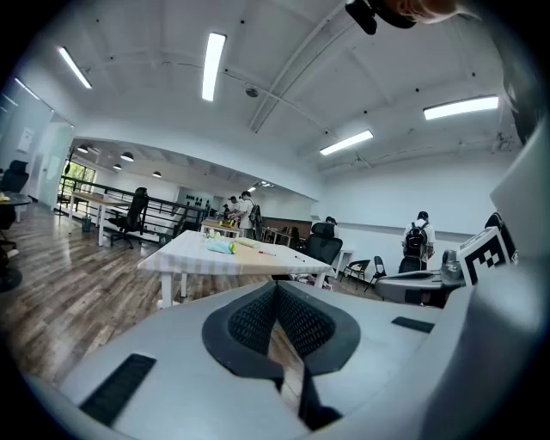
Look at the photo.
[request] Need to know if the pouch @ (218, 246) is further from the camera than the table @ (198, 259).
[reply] yes
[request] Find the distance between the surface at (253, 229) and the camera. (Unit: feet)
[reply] ~10.5 feet
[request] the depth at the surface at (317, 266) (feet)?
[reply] ~3.4 feet
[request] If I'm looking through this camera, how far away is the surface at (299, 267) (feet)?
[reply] ~3.1 feet
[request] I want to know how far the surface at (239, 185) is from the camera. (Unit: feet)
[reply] ~20.0 feet
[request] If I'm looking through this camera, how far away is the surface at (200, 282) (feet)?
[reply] ~5.4 feet
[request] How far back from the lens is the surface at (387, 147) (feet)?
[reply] ~8.1 feet
